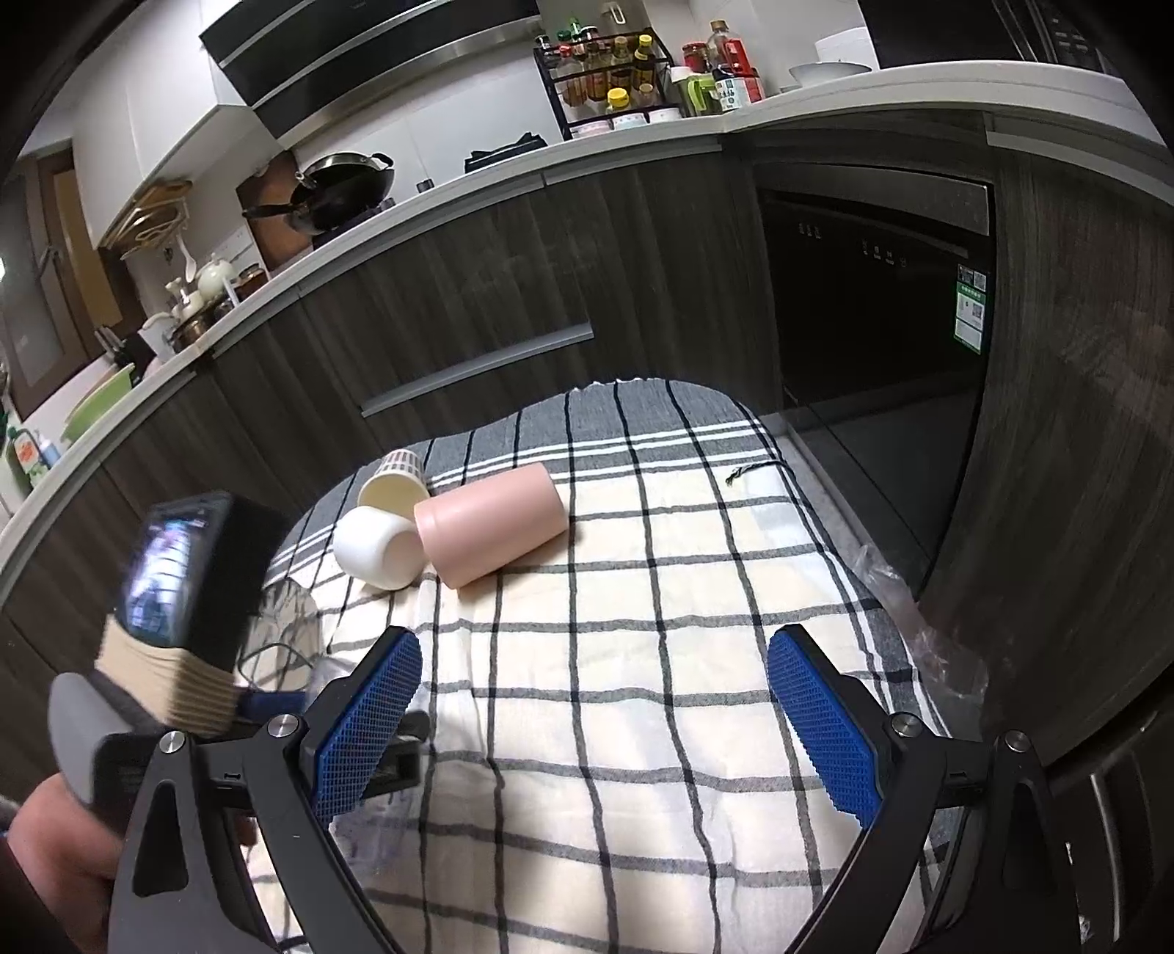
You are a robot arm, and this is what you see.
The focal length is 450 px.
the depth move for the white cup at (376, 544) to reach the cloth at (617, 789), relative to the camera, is closer
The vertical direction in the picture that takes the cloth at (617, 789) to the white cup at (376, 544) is up.
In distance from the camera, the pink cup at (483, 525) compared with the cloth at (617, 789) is farther.
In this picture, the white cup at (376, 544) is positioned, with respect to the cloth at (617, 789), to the left.
